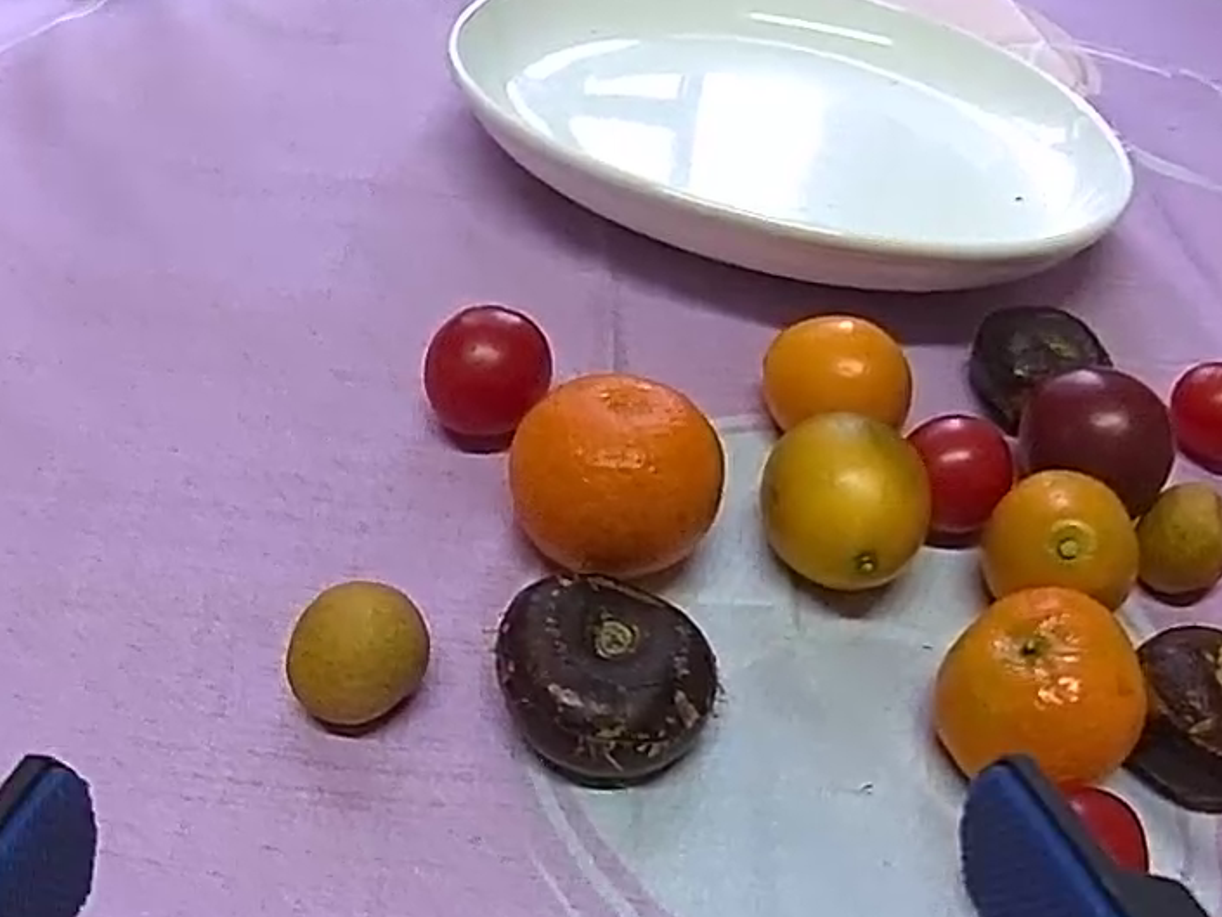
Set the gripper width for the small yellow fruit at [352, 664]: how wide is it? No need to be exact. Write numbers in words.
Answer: Twenty-eight millimetres
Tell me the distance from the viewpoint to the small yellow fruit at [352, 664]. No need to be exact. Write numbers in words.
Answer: One hundred ninety millimetres
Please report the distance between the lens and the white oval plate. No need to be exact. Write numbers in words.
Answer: Three hundred eighty-seven millimetres
